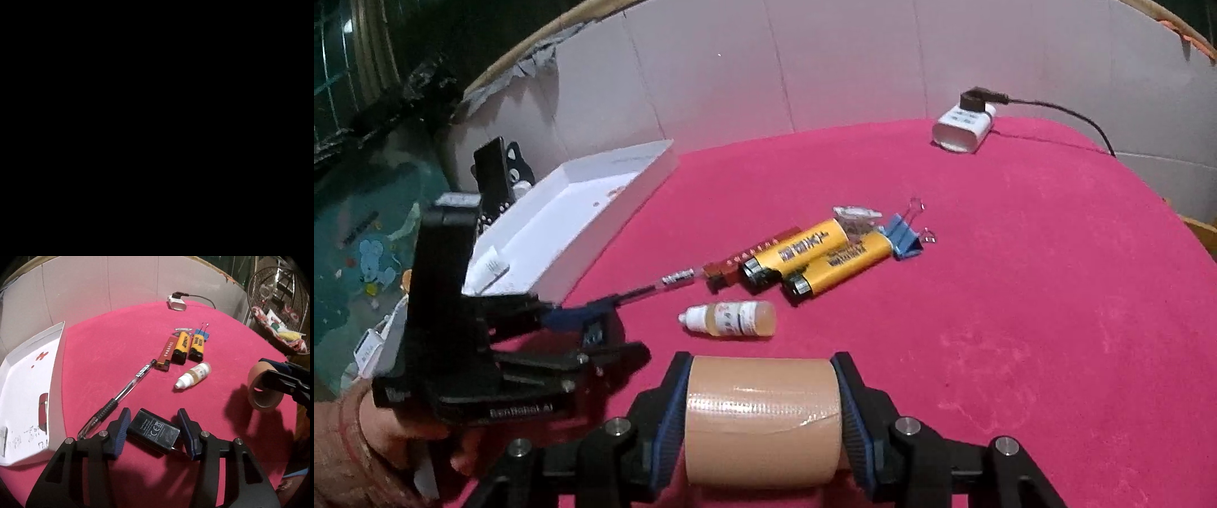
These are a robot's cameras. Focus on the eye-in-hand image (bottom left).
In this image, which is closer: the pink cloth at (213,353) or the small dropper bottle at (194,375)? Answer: That's the small dropper bottle.
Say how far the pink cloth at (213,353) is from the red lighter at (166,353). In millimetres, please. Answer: approx 98 millimetres
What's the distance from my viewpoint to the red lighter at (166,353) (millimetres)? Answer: 177 millimetres or so.
